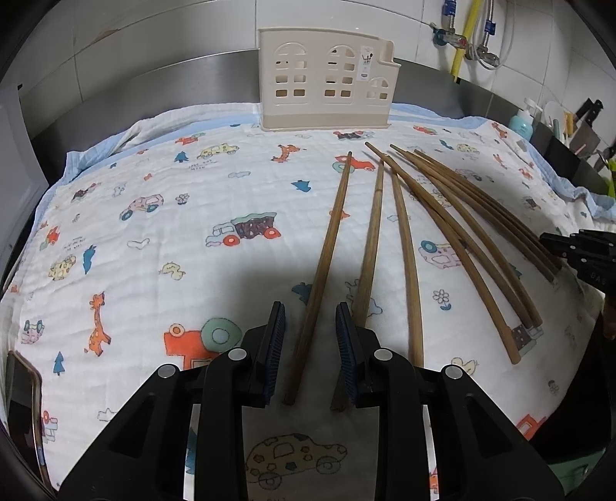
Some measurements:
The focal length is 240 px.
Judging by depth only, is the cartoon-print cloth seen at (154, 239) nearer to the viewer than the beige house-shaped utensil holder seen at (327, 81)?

Yes

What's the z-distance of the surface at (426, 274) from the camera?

5.9in

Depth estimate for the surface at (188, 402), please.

2.4in

